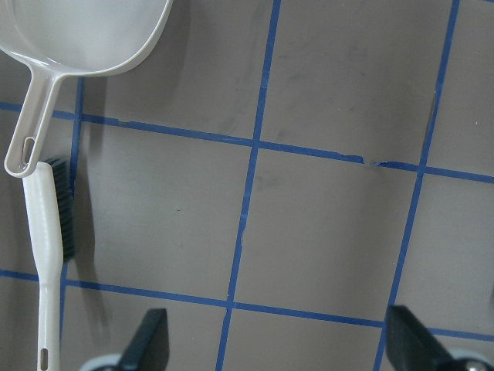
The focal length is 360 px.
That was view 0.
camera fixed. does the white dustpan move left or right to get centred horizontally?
right

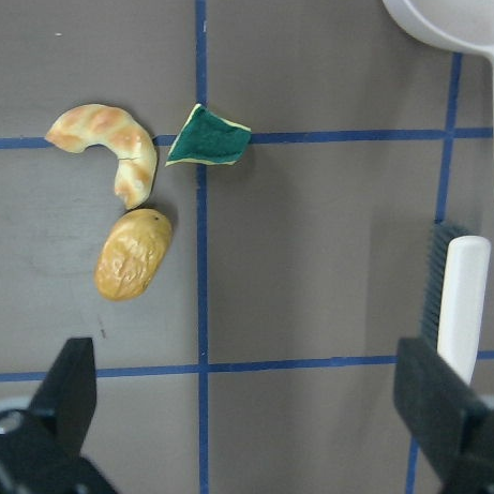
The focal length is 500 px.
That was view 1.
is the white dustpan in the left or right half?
right

